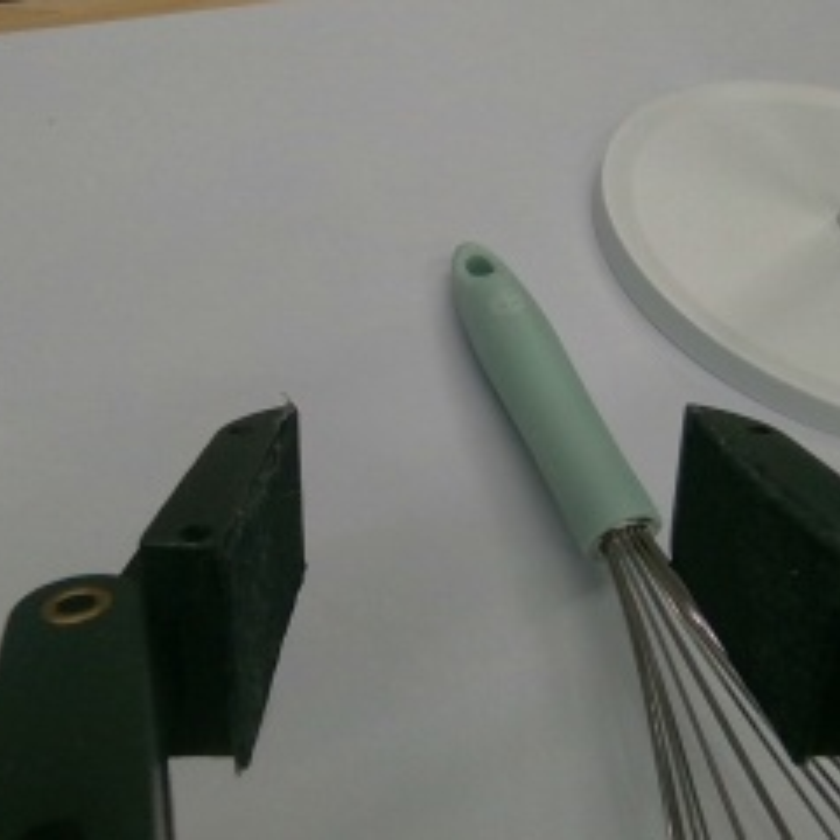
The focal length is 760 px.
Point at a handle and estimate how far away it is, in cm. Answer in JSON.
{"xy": [603, 498], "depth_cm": 18.9}
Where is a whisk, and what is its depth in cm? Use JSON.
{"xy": [736, 792], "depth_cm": 17.2}
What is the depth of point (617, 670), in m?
0.190
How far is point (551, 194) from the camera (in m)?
0.309
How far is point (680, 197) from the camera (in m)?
0.304
